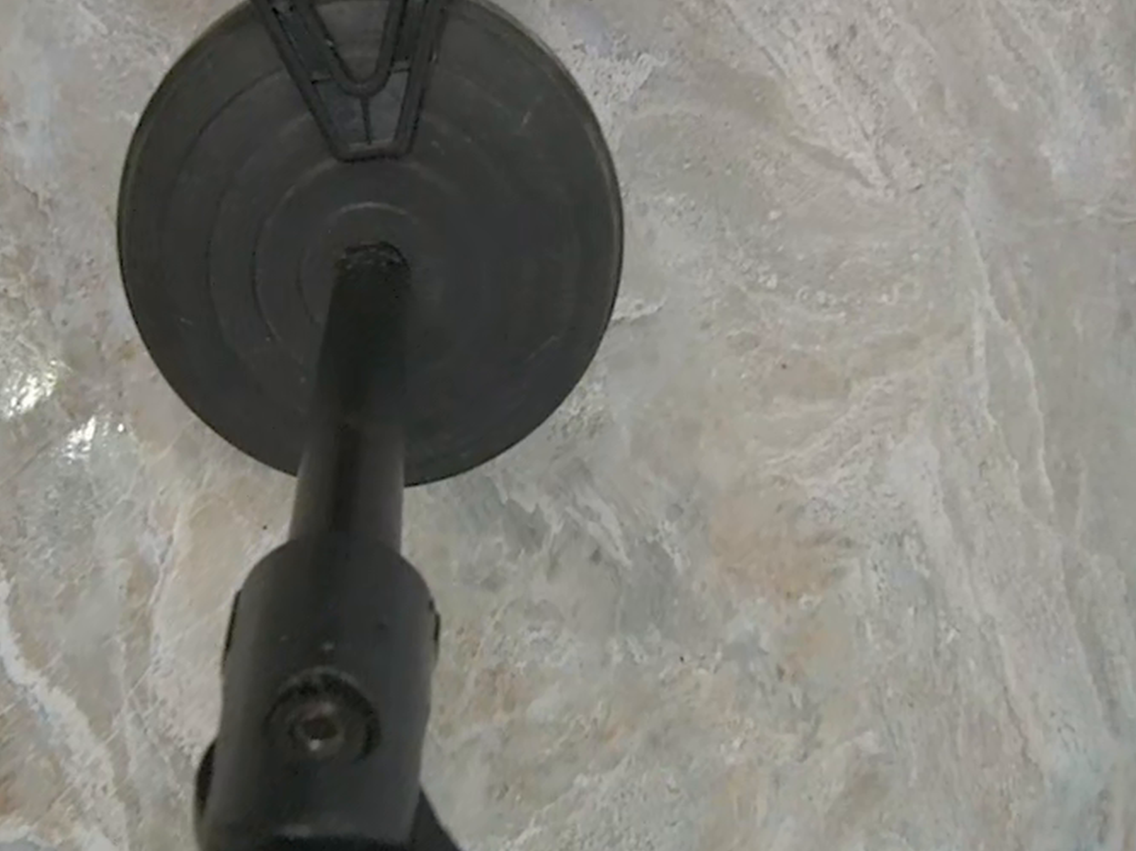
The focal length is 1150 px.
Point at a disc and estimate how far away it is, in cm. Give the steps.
Location: (242, 215)
Edges: (122, 265), (620, 216)
Span in pixels = √((620 - 122)² + (265 - 216)²) = 500 px
True span ≈ 10.9 cm
Depth = focal length · true span / span in pixels = 1150 · 10.9 / 500 = 25.1 cm
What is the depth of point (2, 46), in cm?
30.4
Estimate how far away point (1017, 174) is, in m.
0.500
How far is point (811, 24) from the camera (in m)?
0.443
